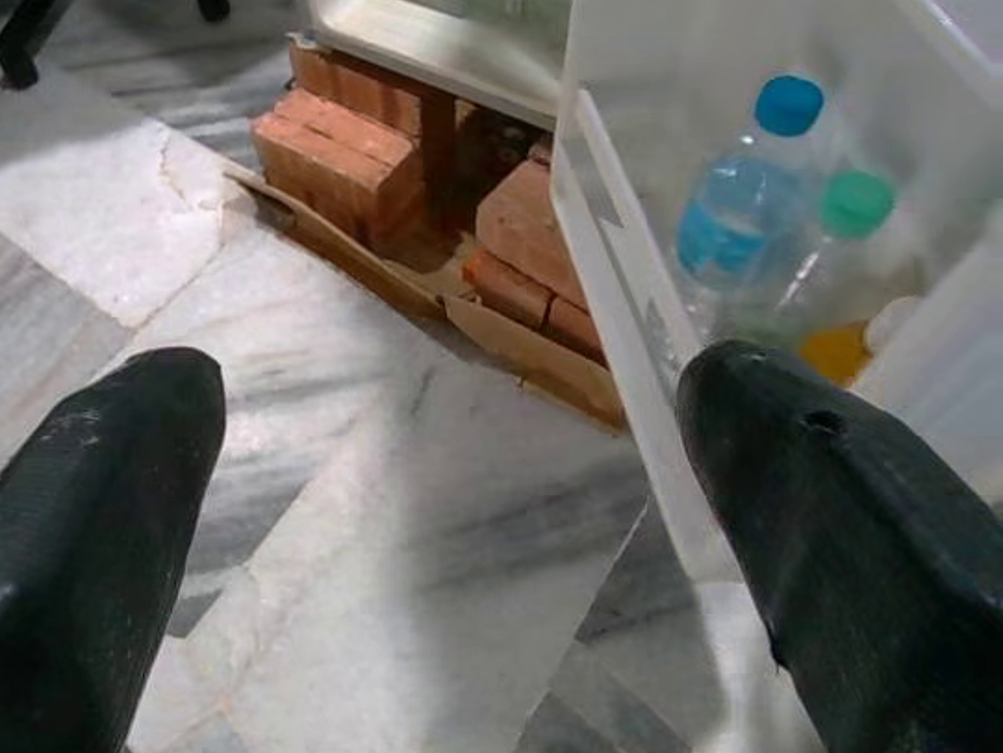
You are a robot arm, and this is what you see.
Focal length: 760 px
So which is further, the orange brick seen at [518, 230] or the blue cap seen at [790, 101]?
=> The orange brick, by depth.
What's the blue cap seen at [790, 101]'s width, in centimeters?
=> Approximately 3.0 centimeters.
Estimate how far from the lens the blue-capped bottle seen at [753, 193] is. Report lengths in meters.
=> It's 0.413 meters away.
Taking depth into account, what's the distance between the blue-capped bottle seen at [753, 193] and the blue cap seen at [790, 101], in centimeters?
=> approx 5.9 centimeters
